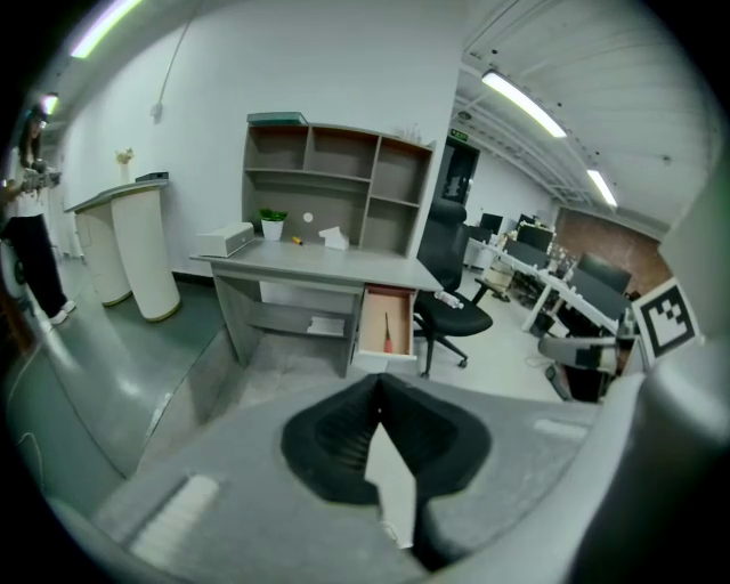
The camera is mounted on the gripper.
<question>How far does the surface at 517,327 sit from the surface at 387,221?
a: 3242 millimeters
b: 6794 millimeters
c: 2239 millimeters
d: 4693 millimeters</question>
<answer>c: 2239 millimeters</answer>
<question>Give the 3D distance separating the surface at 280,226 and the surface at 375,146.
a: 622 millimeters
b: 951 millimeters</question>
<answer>a: 622 millimeters</answer>
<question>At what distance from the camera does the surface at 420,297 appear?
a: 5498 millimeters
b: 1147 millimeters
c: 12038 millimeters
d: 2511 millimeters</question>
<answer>b: 1147 millimeters</answer>
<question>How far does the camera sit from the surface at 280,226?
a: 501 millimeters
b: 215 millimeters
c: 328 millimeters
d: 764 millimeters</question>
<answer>d: 764 millimeters</answer>
